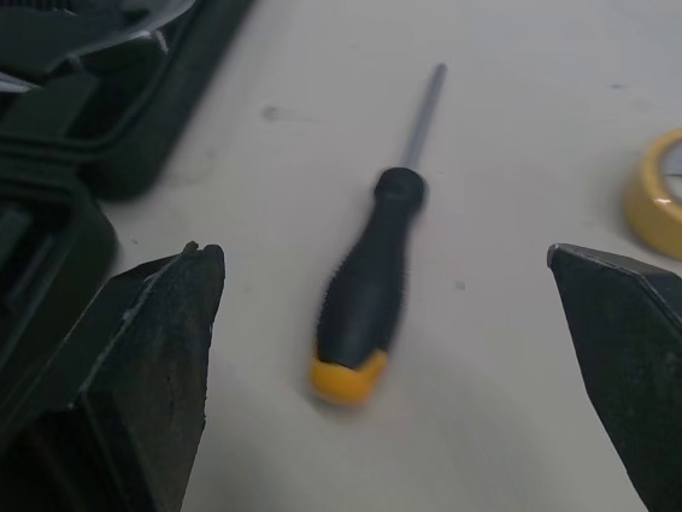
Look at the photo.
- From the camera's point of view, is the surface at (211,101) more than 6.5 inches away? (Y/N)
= Y.
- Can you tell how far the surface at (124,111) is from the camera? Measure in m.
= 0.214
